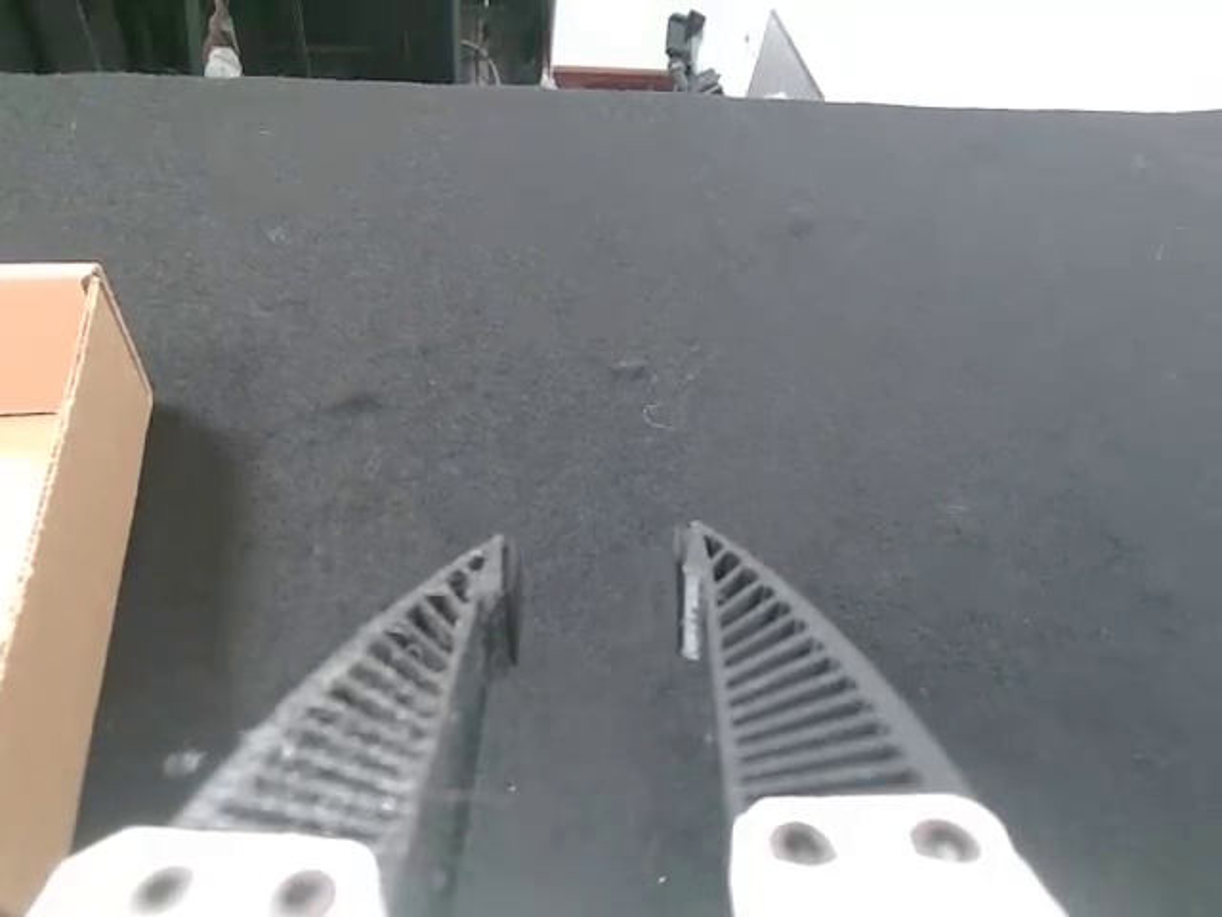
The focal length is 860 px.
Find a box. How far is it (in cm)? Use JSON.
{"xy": [48, 518], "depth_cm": 17.3}
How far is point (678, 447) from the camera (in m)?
0.262
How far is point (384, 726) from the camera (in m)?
0.098
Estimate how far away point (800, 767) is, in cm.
8.9
